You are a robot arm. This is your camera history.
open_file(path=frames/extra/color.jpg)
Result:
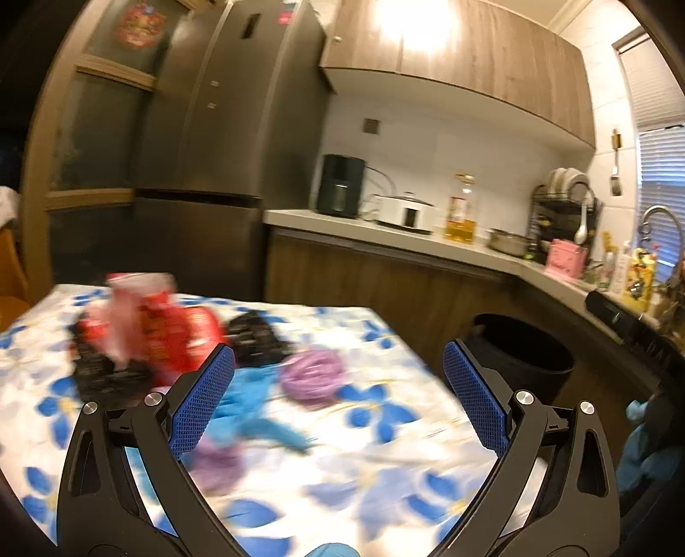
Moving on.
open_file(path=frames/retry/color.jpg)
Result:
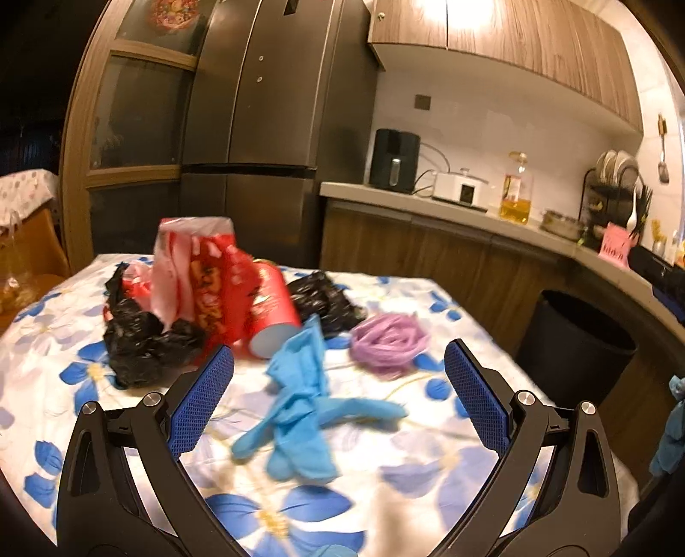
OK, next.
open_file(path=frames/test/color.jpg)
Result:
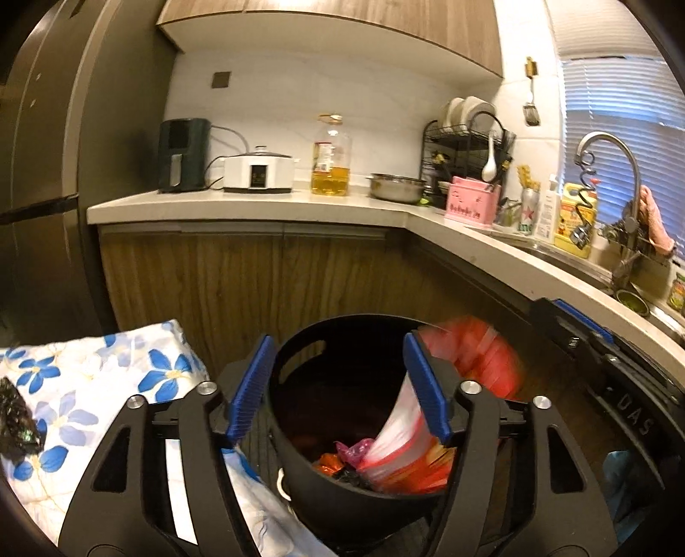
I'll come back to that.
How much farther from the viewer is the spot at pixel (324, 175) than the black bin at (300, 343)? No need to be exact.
Roughly 70 centimetres.
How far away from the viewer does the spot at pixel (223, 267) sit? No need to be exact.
Roughly 68 centimetres.
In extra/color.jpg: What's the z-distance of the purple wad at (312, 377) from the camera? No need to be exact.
Roughly 27 centimetres.
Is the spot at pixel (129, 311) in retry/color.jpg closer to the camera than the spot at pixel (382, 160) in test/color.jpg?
Yes.
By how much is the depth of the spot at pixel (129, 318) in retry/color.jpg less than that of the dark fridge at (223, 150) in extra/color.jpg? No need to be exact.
64 centimetres.
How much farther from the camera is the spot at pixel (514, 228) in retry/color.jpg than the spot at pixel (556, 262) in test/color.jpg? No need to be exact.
12 centimetres.
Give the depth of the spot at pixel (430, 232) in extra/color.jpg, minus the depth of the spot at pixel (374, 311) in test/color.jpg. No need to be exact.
32 centimetres.
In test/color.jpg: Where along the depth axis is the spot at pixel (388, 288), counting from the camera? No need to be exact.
Roughly 80 centimetres.
